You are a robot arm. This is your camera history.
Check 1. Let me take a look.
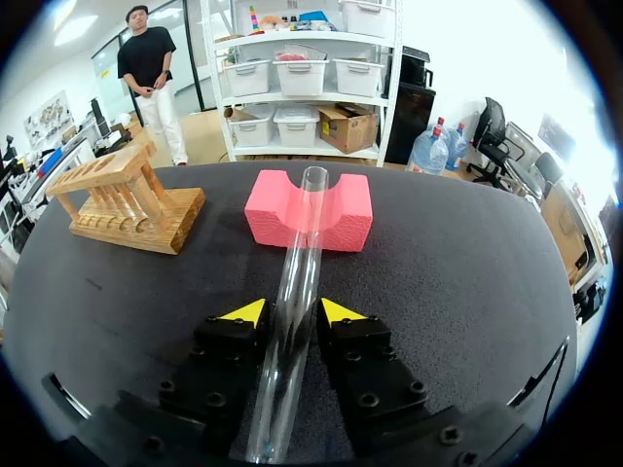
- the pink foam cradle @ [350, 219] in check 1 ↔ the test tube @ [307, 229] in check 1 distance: 30 millimeters.
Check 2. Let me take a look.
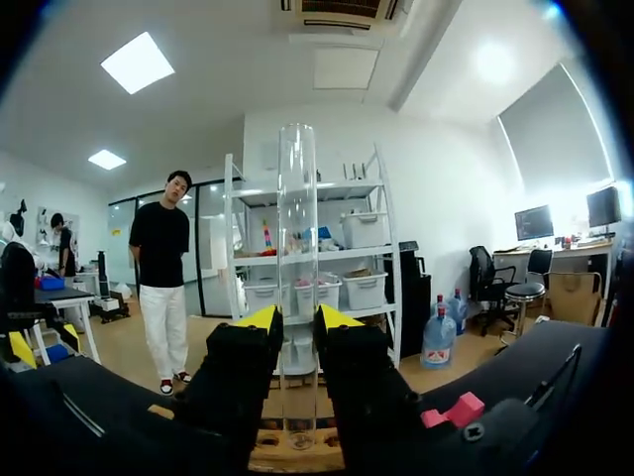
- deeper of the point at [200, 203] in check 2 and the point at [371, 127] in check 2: The point at [200, 203] in check 2.
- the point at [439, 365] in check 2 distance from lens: 1067 millimeters.
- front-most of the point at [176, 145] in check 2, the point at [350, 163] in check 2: The point at [350, 163] in check 2.
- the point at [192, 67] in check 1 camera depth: 2149 millimeters.
